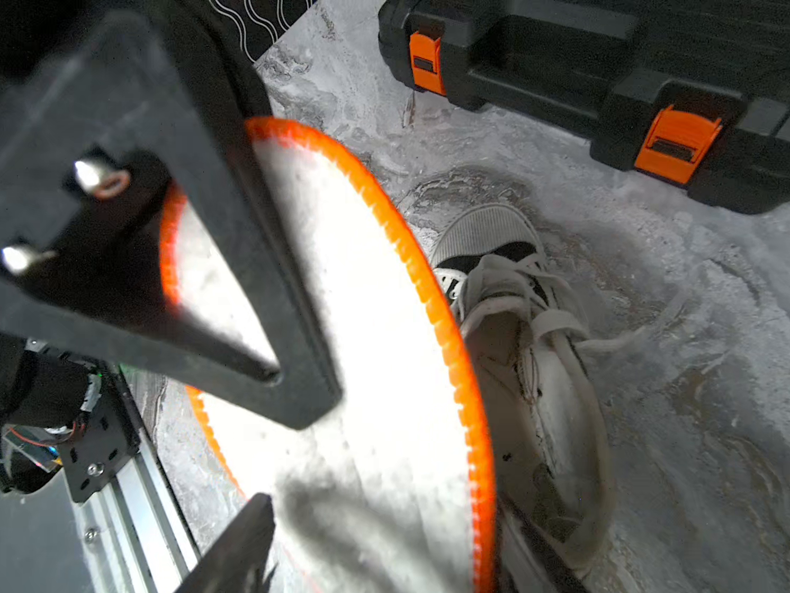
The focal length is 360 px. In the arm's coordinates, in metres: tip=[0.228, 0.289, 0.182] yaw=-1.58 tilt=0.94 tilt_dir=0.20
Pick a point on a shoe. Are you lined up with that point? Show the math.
Shoe: pixel (518, 312)
Where the gripper would land if it went straight down: (382, 514)
Error right in the image: about 0.051 m
Error up in the image: about 0.084 m
Image right, in the arm's axes = (cos(yaw), sin(yaw)) = (cos(-1.58), sin(-1.58)) = (-0.009, -1.000)
Image up, in the arm's axes = (-sin(yaw), cos(yaw)) = (1.000, -0.009)
Move = error right * image right + error up * image up = 0.051 * (-0.009, -1.000) + 0.084 * (1.000, -0.009) = (0.084, -0.052) m
Target = tip + move = (0.228, 0.289) + (0.084, -0.052) = (0.312, 0.237) m
Length of the move = sqrt(0.084^2 + (-0.052)^2) = 0.099 m
Lined up (within 0.02 m)? 0.099 >= 0.02, so no
